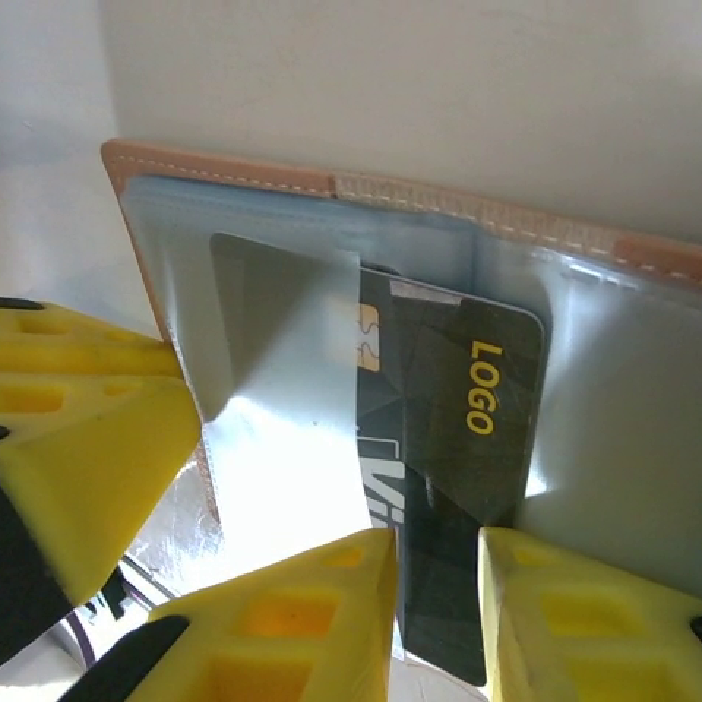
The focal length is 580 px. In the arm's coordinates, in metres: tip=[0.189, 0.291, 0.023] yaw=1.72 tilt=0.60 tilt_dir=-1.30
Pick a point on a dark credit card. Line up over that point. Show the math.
Dark credit card: at (464, 424)
Going straight down, the gripper lands at: (446, 548)
Offset right in the image ≈ 0.002 m
Offset up in the image ≈ 0.026 m
Image right, in the arm's axes = (cos(yaw), sin(yaw)) = (cos(1.72), sin(1.72)) = (-0.149, 0.989)
Image up, in the arm's axes = (-sin(yaw), cos(yaw)) = (-0.989, -0.149)
Move = offset right * image right + offset up * image up = 0.002 * (-0.149, 0.989) + 0.026 * (-0.989, -0.149) = (-0.026, -0.002) m
Goal = tip + move = (0.189, 0.291) + (-0.026, -0.002) = (0.163, 0.289) m
Length of the move = sqrt((-0.026)^2 + (-0.002)^2) = 0.026 m
Lined up to begin with (within 0.02 m)? 0.026 >= 0.02, so no
